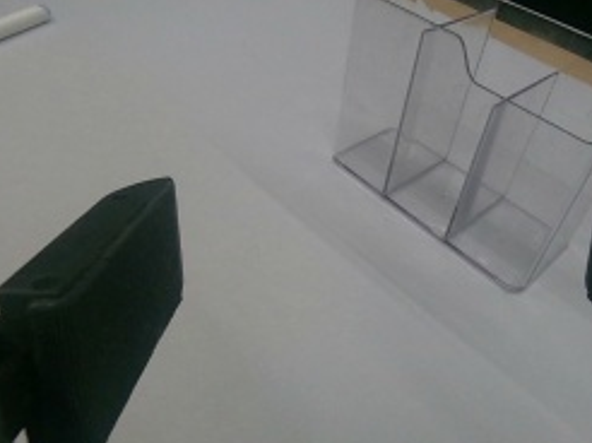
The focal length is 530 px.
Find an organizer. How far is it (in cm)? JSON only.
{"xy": [494, 104], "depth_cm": 20.3}
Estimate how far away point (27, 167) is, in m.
0.263
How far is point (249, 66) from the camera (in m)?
0.378
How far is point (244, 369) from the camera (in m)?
0.195
